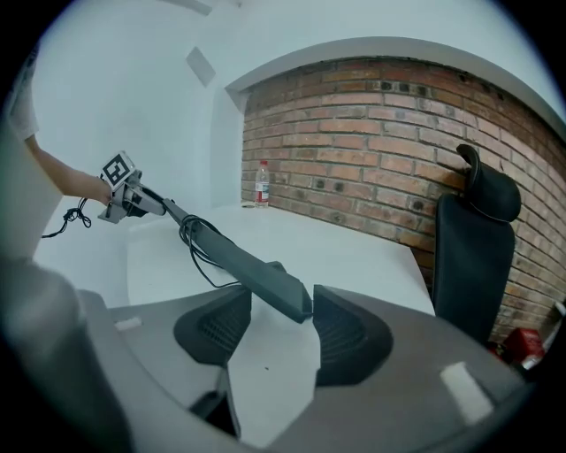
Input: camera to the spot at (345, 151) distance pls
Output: 43.5 cm.
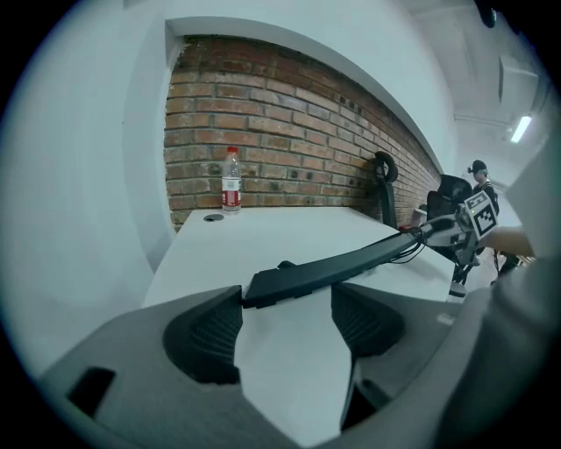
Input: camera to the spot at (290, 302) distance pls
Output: 17.6 cm.
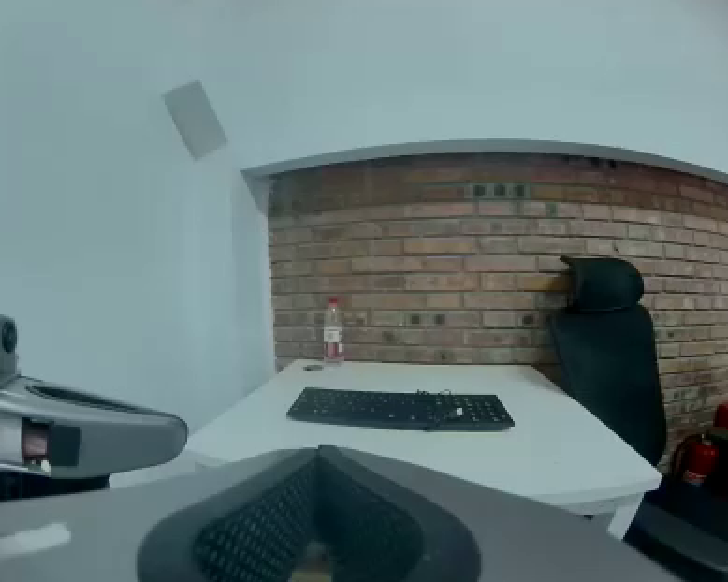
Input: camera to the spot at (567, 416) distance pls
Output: 51.1 cm.
